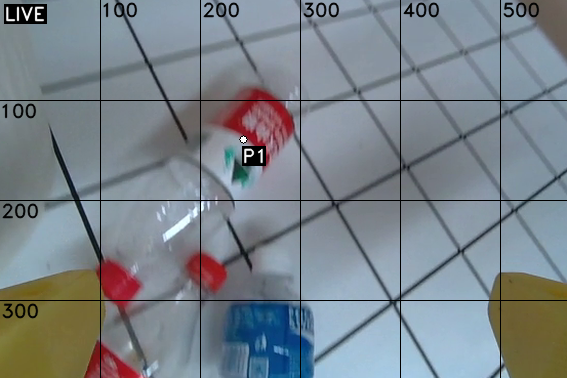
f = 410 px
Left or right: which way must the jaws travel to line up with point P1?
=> Left, judging by the image.
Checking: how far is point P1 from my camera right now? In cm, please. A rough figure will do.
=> Estimated at 31 cm.
